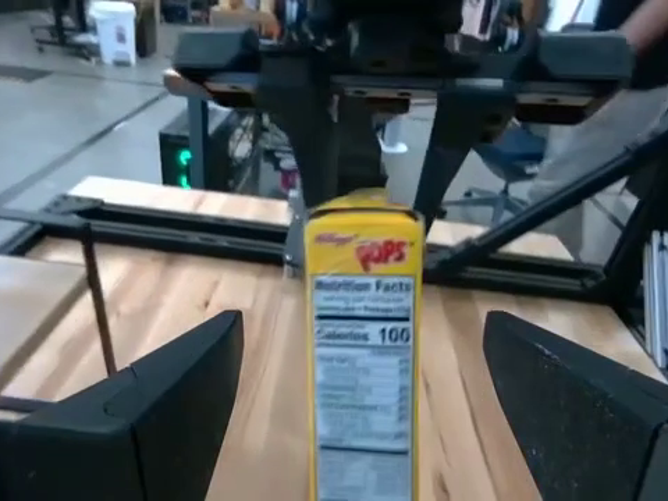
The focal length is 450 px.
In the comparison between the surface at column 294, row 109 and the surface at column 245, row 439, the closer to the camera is the surface at column 294, row 109.
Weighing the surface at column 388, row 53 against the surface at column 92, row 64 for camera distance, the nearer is the surface at column 388, row 53.
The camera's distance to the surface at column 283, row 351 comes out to 44.6 centimeters.
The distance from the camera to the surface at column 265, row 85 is 18.2 centimeters.
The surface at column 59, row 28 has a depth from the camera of 527.9 centimeters.
